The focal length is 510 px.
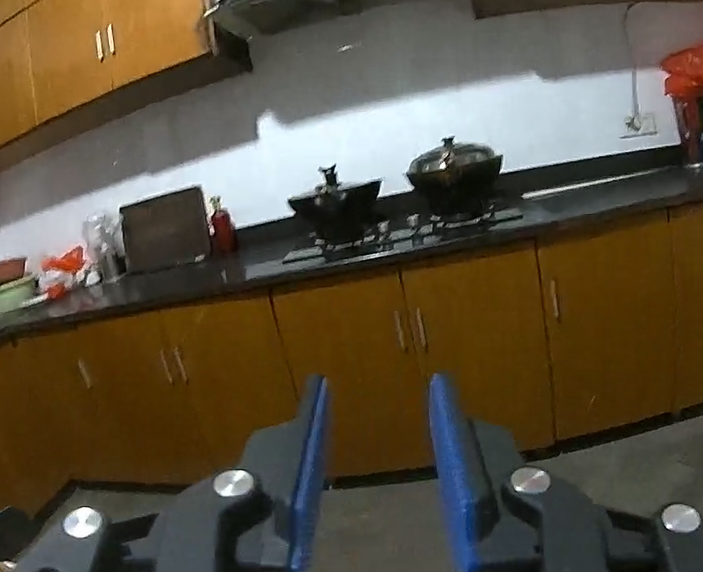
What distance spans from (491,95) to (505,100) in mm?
55

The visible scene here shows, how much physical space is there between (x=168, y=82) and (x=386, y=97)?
0.814 metres

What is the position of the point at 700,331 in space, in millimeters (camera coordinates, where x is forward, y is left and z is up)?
(1257, -1056, -150)

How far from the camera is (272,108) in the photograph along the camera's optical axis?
72.49 inches

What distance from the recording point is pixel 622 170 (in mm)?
1677

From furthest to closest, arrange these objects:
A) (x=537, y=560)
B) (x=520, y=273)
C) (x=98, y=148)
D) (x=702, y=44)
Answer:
(x=98, y=148) → (x=702, y=44) → (x=520, y=273) → (x=537, y=560)

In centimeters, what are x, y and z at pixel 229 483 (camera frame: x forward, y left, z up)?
(7.9, 2.1, -3.3)

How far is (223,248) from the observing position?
1.934 metres

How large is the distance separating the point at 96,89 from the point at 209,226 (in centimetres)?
71.0

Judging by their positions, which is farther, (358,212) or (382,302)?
(358,212)

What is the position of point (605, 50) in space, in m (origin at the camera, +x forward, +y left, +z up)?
(1.591, -0.962, 0.895)

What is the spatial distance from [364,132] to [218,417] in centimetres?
113.1

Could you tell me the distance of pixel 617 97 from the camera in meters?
1.628

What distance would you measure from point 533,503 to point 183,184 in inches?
81.66

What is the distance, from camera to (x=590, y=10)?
156.0 cm

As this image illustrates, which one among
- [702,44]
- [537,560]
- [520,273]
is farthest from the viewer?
[702,44]

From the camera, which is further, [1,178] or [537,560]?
[1,178]

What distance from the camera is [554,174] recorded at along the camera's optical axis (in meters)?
1.726

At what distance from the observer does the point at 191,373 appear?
1.519 meters

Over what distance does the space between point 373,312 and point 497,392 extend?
435mm

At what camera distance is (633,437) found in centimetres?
138.8

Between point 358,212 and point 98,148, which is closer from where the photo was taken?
point 358,212

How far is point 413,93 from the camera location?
1749 mm
